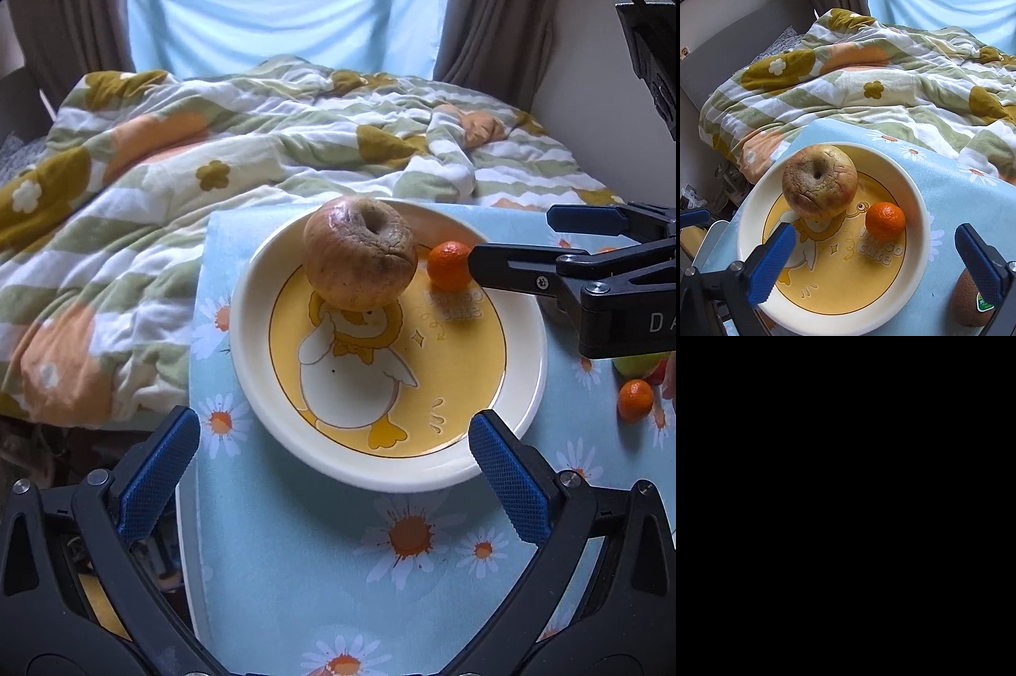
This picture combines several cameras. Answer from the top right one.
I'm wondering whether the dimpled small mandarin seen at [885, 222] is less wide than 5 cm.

yes

